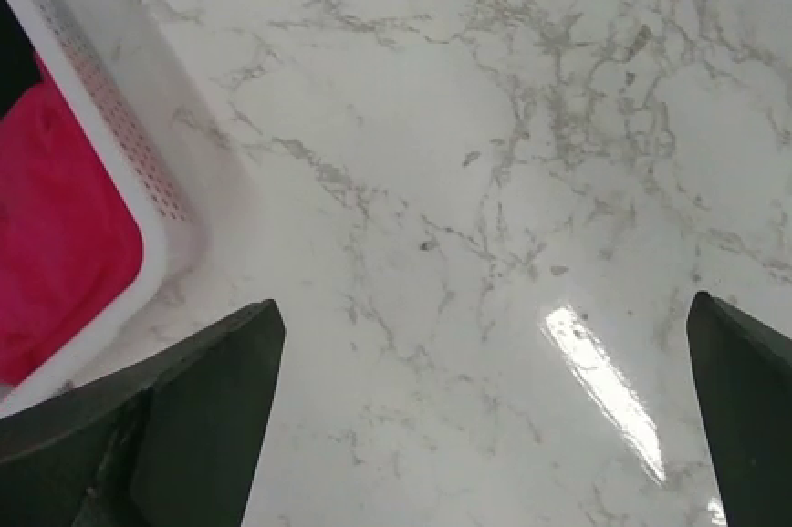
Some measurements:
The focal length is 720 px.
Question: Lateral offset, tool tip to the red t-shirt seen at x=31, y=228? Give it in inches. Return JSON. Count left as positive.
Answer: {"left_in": 11.8}

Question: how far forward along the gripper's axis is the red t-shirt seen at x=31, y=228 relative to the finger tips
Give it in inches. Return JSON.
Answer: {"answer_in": 8.5}

